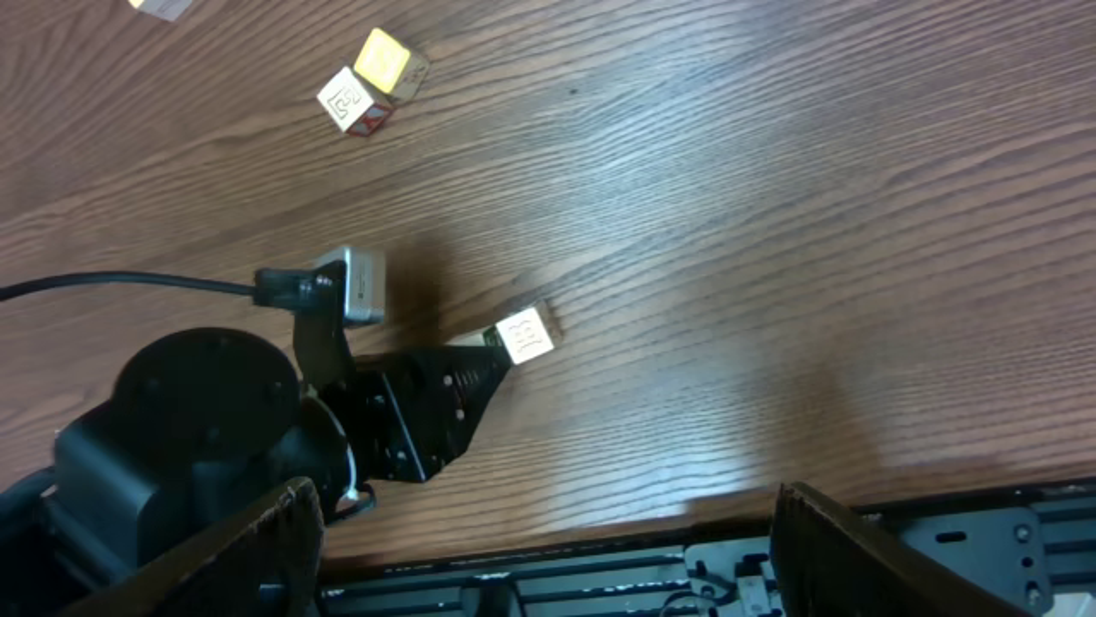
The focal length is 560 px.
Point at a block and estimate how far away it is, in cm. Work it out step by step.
Position in the image: (360, 108)
Edge pixels: (336, 121), (370, 87)
Size in pixels = √((370 - 336)² + (121 - 87)²) = 48 px
Physical size ≈ 3.2 cm
Depth = focal length × physical size / size in pixels = 560 × 3.2 / 48 = 37.3 cm
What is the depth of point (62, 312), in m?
0.49
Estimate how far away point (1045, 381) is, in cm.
32.1
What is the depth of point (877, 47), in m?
0.31
